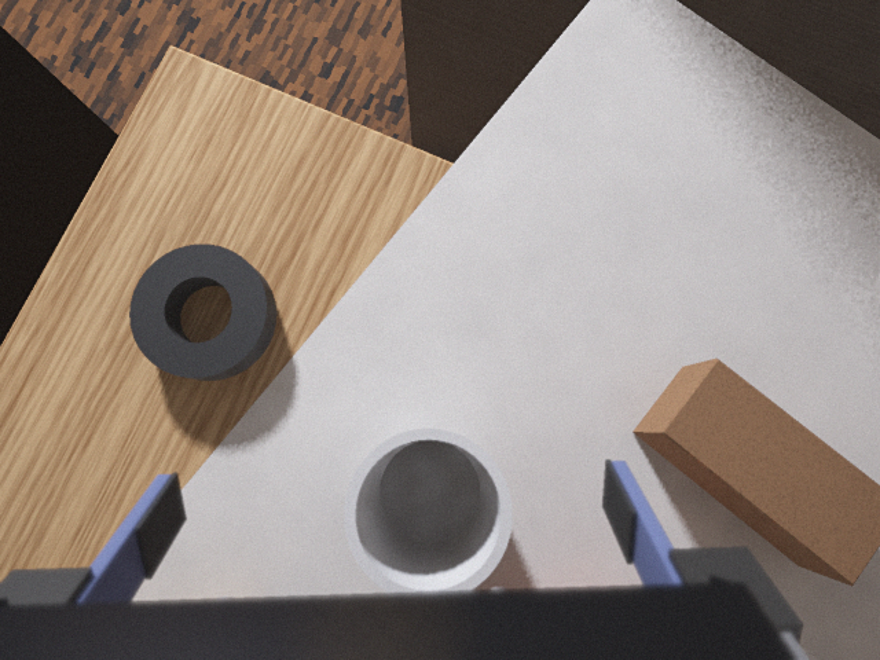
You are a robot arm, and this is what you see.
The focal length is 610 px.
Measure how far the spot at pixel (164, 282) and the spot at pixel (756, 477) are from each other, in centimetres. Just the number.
28.1
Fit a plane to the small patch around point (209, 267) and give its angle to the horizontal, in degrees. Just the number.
0
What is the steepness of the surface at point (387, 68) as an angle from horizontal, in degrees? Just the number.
0
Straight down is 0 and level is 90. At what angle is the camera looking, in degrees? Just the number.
9
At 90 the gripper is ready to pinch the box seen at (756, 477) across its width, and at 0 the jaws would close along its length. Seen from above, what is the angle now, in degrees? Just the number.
41
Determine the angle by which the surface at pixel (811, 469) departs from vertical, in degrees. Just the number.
90
